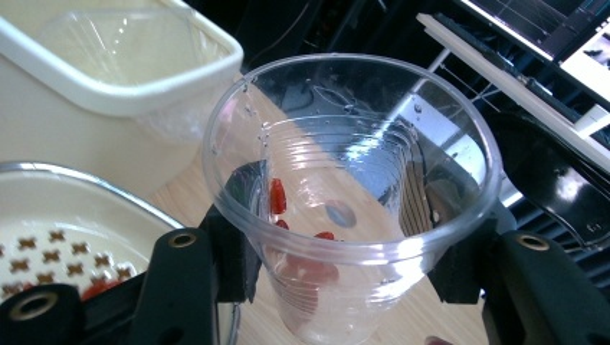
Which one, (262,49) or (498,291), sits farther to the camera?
(262,49)

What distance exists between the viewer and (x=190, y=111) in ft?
0.81

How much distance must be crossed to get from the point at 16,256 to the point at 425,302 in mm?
399

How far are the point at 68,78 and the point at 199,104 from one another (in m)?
0.09

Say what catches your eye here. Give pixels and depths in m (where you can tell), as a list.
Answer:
- strainer basket (68, 237): 0.156 m
- cream bin (108, 79)
- clear plastic cup (350, 187)

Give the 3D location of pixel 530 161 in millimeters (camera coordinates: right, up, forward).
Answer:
(567, 26, 780)

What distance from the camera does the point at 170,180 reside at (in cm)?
33.1

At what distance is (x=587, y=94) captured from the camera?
1.36 m

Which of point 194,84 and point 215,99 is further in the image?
point 215,99

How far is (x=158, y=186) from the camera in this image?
1.023 ft

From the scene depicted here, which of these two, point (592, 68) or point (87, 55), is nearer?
point (87, 55)

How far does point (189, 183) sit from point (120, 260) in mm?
187

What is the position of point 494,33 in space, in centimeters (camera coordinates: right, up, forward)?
(88.2, 64.5, 144.4)

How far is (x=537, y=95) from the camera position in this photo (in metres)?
1.24

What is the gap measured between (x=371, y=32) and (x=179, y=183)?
1.88m

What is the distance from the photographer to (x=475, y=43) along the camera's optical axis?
134.2 centimetres

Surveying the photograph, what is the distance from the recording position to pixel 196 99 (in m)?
0.25

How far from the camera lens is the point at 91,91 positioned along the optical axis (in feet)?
0.57
